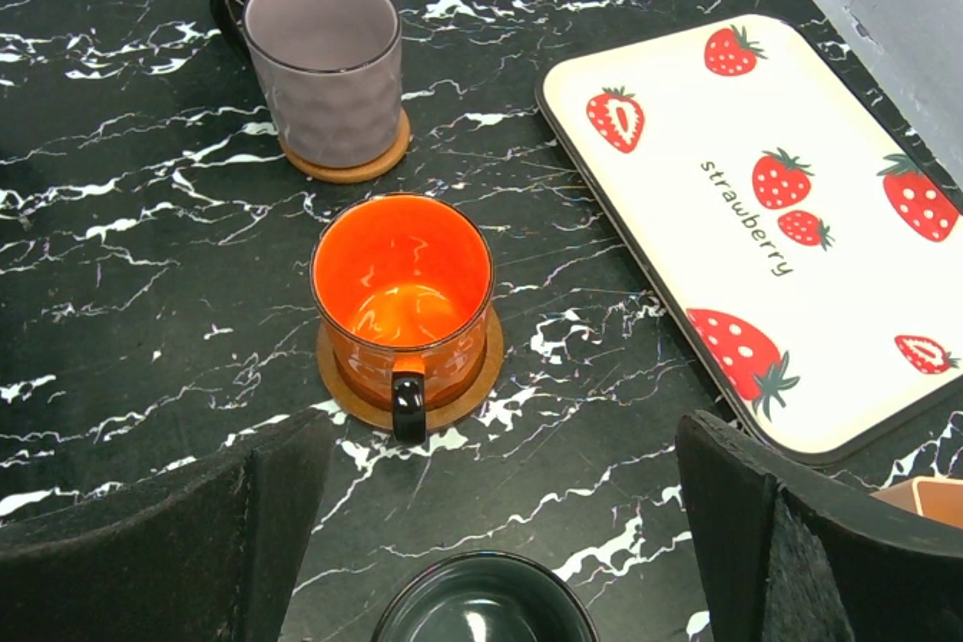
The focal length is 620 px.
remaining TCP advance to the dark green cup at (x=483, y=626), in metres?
0.012 metres.
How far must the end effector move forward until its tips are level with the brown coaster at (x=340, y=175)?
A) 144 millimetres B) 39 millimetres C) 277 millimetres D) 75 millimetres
C)
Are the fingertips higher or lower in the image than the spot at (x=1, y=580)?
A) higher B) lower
A)
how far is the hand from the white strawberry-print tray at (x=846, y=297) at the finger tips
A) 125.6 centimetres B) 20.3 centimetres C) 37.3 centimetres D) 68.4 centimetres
C)
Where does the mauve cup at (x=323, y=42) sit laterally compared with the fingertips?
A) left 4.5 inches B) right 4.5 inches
A)
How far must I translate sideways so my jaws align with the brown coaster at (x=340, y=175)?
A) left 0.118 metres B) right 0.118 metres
A)
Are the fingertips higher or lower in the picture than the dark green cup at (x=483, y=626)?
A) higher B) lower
A)
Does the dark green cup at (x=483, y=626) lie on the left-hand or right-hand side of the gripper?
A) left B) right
A)
